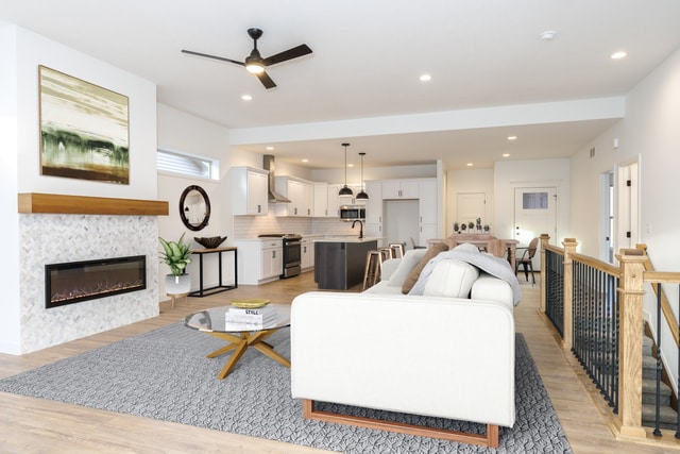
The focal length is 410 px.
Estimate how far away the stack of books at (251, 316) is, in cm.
310.2
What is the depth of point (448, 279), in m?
2.35
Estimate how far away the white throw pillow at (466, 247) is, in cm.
348.2
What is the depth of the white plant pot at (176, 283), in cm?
549.6
